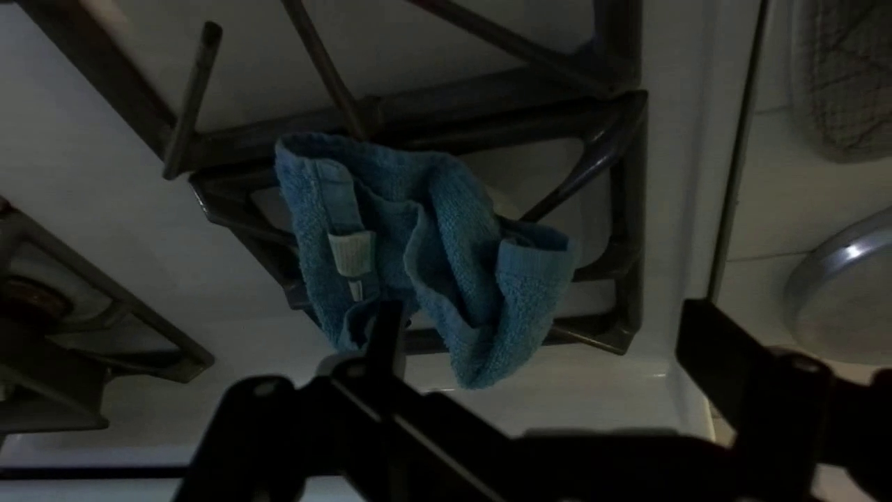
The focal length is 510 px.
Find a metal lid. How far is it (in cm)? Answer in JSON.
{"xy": [847, 300], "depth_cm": 33.7}
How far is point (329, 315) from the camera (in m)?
0.280
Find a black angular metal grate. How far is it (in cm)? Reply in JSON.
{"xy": [515, 123], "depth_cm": 25.6}
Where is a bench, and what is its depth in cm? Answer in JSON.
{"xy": [774, 202], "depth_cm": 28.9}
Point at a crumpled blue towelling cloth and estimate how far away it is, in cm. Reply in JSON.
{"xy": [460, 265], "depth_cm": 25.3}
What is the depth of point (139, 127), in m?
0.288
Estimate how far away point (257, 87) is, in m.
0.266
